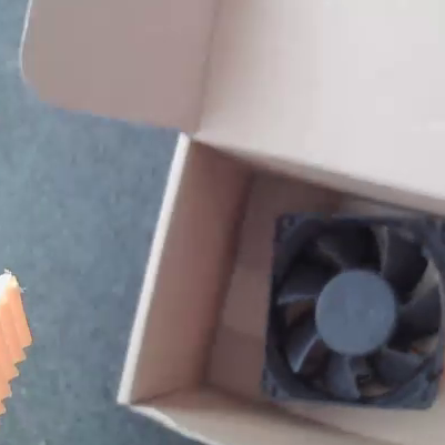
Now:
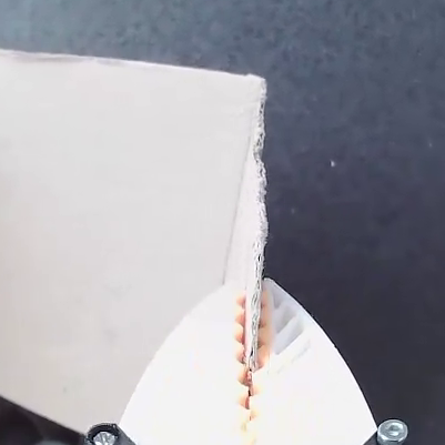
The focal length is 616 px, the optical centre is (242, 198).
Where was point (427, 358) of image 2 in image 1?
out of view
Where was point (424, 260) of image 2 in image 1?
out of view
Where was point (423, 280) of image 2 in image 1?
out of view
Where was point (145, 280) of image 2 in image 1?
out of view
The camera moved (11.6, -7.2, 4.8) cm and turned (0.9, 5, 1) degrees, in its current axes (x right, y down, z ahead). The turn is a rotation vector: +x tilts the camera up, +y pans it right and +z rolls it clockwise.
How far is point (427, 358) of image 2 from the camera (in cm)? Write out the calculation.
Match in image 1: out of view, so can't triangulate
Estimated depth ≈ 25.3 cm
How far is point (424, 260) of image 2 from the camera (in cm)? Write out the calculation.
Match in image 1: out of view, so can't triangulate
Estimated depth ≈ 26.1 cm
